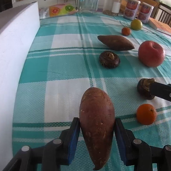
<question>will need to grip the sweet potato at pixel (x=97, y=126), how wide is it</question>
<answer>3.2 centimetres</answer>
